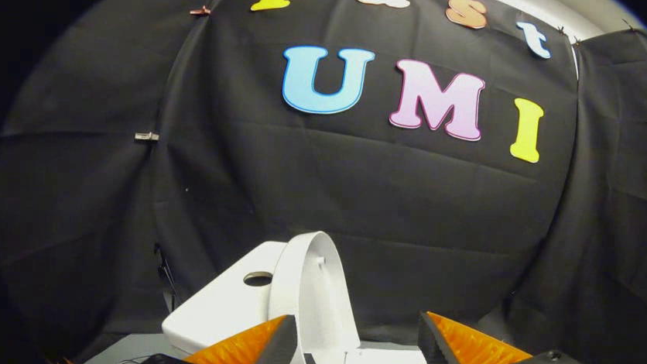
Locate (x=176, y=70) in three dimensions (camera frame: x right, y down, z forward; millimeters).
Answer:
(-655, -573, 861)

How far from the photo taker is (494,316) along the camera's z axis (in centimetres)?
85.2

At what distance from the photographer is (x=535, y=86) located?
72.7cm

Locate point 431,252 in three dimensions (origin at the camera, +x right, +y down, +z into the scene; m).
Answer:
(0.390, 0.288, 0.829)

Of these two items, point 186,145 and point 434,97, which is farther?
point 186,145

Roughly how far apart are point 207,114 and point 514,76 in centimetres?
123.8

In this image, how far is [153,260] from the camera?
87.5 centimetres

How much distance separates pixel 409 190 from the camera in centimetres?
82.0

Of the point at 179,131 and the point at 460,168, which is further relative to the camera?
the point at 179,131

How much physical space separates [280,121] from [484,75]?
0.80m

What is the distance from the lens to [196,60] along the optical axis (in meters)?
0.89

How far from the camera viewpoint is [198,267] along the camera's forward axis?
931 millimetres

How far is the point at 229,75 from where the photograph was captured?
872mm

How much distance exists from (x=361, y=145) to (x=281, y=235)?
0.45 metres

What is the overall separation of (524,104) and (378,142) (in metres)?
0.66

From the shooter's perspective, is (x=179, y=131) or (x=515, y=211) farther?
(x=179, y=131)

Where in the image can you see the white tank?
(231, 304)

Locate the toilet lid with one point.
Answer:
(316, 297)

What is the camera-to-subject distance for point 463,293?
0.84m
